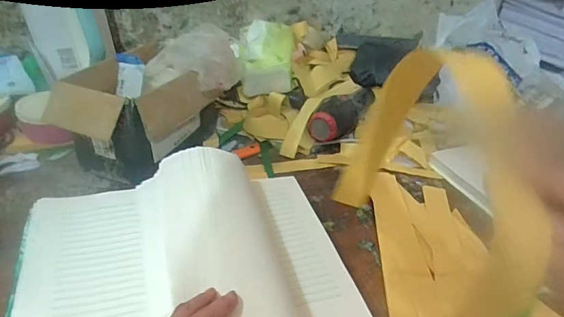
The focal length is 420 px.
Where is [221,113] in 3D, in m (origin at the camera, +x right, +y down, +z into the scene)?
(-0.130, -0.098, 0.907)

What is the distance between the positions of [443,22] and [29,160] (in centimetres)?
94.4

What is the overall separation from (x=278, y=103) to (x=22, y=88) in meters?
0.492

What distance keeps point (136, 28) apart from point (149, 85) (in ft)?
1.076

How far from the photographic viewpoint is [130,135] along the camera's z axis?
2.071ft

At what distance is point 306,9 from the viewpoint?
3.626 ft

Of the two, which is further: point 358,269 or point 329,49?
point 329,49

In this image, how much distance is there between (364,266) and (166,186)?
0.300m

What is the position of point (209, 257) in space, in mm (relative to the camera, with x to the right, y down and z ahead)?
(-77, 106, 450)

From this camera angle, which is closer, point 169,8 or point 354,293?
point 354,293

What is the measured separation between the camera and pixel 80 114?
0.603 meters

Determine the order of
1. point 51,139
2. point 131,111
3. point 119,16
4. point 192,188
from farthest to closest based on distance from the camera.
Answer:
point 119,16 > point 51,139 > point 131,111 > point 192,188

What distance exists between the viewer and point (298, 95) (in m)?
0.925

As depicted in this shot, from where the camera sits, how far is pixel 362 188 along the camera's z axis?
0.494 meters

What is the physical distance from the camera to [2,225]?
1.984ft

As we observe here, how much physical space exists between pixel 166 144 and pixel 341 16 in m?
0.677

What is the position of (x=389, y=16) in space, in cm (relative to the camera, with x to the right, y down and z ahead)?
(30.4, -40.2, 118.8)

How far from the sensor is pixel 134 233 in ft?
1.702

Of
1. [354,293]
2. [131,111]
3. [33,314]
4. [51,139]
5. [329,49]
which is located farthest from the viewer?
[329,49]

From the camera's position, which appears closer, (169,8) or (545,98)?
(169,8)

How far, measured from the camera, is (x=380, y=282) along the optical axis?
0.580 m

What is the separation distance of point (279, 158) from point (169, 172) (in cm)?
28.7

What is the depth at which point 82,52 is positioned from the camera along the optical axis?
807mm
